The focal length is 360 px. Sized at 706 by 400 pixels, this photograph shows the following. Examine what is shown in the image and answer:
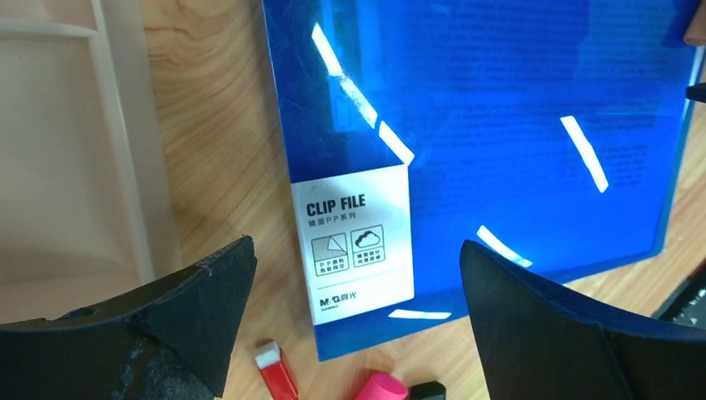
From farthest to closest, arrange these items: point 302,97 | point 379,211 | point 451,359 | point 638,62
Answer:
1. point 451,359
2. point 638,62
3. point 379,211
4. point 302,97

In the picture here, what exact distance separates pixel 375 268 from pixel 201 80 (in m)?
0.111

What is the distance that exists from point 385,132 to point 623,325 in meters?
0.114

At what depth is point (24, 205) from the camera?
0.385ft

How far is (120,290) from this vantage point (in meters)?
0.131

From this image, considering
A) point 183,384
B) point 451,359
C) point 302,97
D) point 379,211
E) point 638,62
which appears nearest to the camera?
point 183,384

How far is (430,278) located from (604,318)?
11.8 cm

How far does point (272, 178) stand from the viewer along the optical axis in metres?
0.162

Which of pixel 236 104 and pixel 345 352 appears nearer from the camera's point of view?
pixel 236 104

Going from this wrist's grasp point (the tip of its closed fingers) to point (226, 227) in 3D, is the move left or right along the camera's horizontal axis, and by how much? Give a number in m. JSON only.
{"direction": "left", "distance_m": 0.059}

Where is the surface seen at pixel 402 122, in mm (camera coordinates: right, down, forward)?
(19, -36, 161)

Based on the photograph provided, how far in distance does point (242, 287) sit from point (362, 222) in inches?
2.30

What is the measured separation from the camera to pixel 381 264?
0.570 feet

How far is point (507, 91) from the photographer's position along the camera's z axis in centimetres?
17.3

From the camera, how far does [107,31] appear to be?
0.096m

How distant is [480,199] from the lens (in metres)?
0.187

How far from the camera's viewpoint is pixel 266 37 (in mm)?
132

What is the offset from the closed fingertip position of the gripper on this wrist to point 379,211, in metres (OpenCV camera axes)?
(0.010, -0.014, 0.016)

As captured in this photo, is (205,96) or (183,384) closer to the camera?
(183,384)

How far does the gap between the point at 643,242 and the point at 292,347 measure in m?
0.237

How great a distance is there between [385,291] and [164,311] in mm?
115

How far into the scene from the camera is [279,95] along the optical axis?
138 millimetres

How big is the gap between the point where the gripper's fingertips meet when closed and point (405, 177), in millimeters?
40

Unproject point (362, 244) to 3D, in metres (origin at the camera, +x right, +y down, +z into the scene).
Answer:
(0.001, 0.019, 0.167)

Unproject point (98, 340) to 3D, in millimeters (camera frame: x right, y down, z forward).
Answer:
(-44, 23, 60)

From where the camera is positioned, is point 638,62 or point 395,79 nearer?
point 395,79

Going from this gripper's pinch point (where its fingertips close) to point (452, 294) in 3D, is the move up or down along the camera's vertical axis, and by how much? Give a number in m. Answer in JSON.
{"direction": "down", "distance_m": 0.032}
